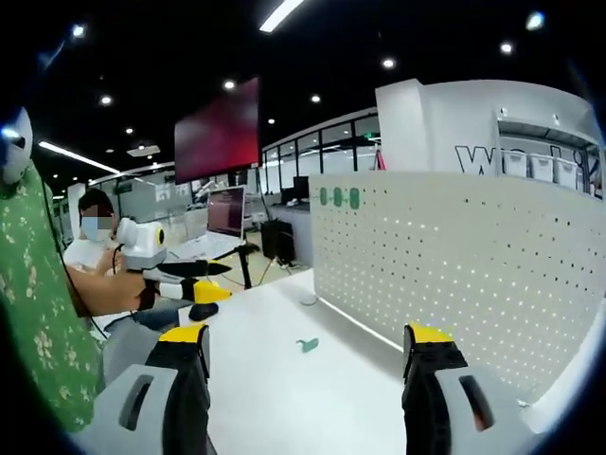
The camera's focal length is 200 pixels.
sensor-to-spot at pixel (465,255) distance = 0.8 ft.
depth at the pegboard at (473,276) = 0.7 ft.
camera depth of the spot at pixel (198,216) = 12.0 ft.
